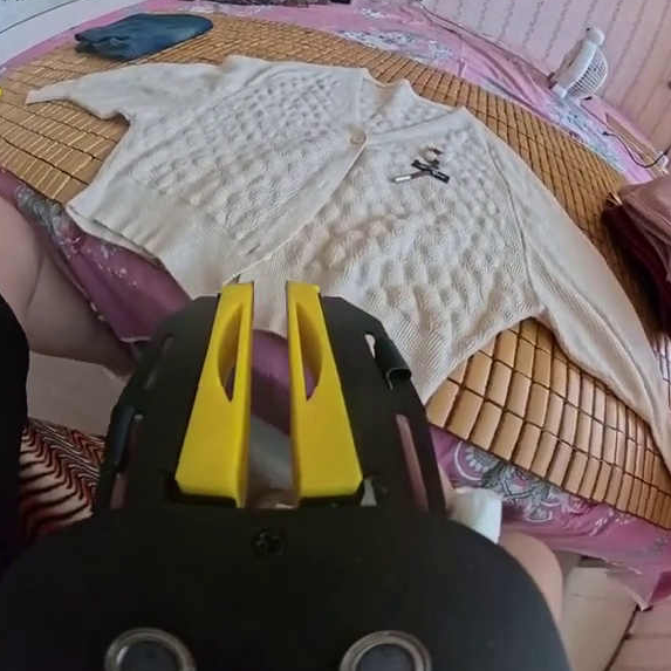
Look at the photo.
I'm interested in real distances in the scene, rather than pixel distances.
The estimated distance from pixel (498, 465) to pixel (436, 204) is 27.1 centimetres.
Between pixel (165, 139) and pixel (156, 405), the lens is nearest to pixel (156, 405).
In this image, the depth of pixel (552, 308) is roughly 31.5 centimetres.
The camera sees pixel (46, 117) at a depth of 30.5 centimetres.
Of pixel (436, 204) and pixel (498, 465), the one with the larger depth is pixel (436, 204).
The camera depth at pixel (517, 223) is 36.3 centimetres.
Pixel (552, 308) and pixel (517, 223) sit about 11.7 centimetres from each other.
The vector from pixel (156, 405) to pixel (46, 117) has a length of 59.1 centimetres.
